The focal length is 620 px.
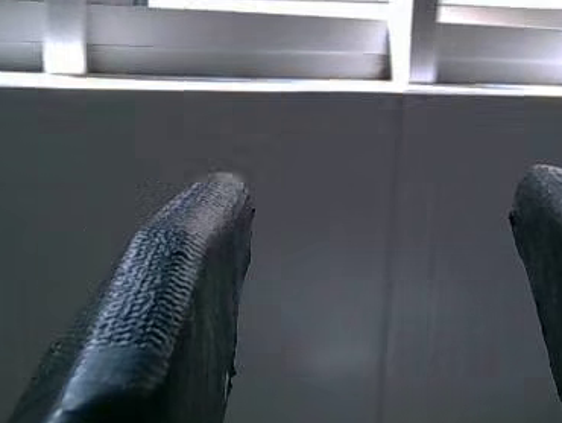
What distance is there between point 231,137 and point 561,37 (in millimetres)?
257

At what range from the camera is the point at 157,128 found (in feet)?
0.960

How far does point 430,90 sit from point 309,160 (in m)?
0.078

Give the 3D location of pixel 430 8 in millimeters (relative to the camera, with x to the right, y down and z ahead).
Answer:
(92, -124, 361)

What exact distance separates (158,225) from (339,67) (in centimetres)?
32.6

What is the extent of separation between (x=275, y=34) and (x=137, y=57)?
3.34 inches

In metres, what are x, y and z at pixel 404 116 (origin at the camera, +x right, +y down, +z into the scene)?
(0.064, -0.049, 0.311)

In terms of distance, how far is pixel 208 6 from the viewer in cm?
39.5

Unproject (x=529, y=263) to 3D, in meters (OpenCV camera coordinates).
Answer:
(0.039, 0.008, 0.095)

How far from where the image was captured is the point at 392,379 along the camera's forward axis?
344 millimetres

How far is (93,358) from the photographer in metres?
0.062

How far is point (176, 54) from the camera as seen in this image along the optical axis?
36.6cm

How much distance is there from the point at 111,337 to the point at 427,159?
0.274m

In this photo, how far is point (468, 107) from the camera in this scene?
0.315 meters

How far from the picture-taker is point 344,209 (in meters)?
0.316

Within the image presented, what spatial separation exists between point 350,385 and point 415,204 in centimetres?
10.4

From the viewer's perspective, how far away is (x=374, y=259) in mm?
325

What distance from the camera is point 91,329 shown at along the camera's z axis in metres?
0.065
